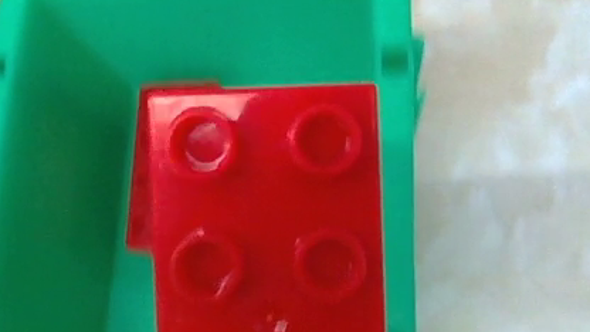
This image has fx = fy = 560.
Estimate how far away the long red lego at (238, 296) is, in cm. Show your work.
True size ≈ 3.1 cm
Edges: (156, 301), (383, 290)
Size in the image = √((383 − 156)² + (301 − 290)²) = 227 px
Distance = focal length × true size / size in the image = 560 × 3.1 / 227 = 7.6 cm
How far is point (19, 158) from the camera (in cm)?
16.1
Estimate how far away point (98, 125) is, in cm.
20.6
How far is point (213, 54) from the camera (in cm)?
20.1
